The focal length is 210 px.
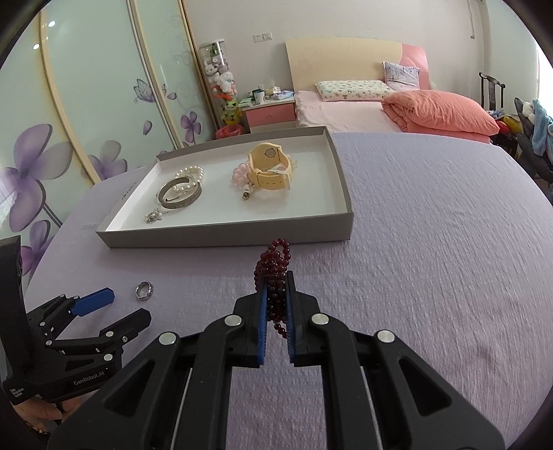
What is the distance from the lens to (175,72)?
1.263m

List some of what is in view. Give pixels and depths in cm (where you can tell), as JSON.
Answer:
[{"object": "grey tray", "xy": [227, 237], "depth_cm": 19.5}, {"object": "garnet bead bracelet", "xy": [273, 266]}]

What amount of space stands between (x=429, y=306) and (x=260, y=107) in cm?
191.1

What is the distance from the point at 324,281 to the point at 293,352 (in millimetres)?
108

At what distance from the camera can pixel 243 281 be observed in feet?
0.587

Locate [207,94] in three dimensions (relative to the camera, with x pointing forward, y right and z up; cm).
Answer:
(182.6, -70.6, 134.1)

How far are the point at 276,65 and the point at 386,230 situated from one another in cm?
212.1

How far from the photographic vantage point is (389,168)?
0.259 metres

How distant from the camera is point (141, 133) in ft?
3.372

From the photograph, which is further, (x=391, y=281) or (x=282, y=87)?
(x=282, y=87)

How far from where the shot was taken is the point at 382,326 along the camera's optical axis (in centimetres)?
12.9

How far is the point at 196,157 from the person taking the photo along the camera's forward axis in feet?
1.168

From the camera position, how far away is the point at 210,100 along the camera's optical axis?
1.891m

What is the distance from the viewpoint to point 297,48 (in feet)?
4.802

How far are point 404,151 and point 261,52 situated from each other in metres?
2.014

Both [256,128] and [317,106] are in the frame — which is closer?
[317,106]

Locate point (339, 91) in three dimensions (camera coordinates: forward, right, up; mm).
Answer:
(1400, 503, 1059)

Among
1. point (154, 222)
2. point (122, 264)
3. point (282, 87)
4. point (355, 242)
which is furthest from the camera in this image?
point (282, 87)
